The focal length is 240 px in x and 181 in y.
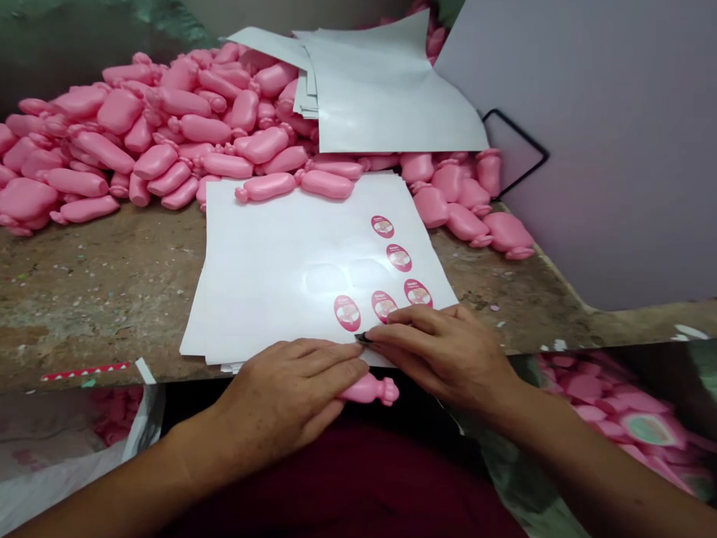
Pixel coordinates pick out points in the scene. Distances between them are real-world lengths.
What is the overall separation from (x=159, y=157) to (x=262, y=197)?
15.5cm

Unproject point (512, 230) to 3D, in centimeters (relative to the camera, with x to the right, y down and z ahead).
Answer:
(18.4, -6.4, 36.9)

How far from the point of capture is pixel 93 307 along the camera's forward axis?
20.7 centimetres

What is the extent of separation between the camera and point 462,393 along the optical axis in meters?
0.188

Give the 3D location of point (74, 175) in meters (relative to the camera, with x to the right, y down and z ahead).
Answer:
(-0.392, -0.175, 0.244)

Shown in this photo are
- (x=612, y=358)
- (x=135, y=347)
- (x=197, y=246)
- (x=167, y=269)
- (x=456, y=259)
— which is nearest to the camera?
(x=135, y=347)

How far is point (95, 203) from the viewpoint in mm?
255

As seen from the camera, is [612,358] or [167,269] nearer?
[167,269]

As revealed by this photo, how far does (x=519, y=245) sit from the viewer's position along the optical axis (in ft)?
1.168

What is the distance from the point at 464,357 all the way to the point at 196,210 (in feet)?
1.263

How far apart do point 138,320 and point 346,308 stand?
23.4 cm

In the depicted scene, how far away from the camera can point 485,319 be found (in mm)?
306

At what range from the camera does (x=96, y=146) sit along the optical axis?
239 mm

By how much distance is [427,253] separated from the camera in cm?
31.5

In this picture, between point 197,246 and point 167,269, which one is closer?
point 167,269

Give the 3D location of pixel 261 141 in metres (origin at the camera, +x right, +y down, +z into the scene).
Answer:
(-0.139, -0.244, 0.325)

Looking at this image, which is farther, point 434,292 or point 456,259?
point 456,259

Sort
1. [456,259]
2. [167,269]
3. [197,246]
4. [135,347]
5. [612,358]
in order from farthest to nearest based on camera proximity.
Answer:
[612,358] > [456,259] > [197,246] > [167,269] > [135,347]

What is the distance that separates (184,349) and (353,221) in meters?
0.275

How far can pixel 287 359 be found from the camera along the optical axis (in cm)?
17.0

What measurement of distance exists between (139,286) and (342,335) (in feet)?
0.828

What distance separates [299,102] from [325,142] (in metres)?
0.081

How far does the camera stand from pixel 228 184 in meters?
0.315
